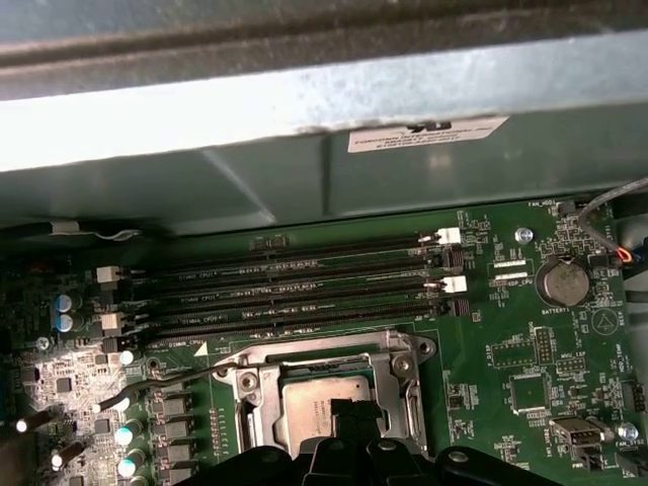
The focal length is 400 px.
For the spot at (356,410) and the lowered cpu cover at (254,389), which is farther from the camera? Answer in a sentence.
Ranking the spot at (356,410) and the lowered cpu cover at (254,389) by depth, the farther comes out as the lowered cpu cover at (254,389).
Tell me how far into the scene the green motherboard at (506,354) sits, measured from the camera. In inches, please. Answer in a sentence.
The green motherboard at (506,354) appears at a camera distance of 7 inches.
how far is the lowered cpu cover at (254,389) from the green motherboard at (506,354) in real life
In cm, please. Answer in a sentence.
As the crow flies, the green motherboard at (506,354) to the lowered cpu cover at (254,389) is 12 centimeters.
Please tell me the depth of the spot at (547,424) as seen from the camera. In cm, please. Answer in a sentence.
In this image, the depth of the spot at (547,424) is roughly 18 centimeters.
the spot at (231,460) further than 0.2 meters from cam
no
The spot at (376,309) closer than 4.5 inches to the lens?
no
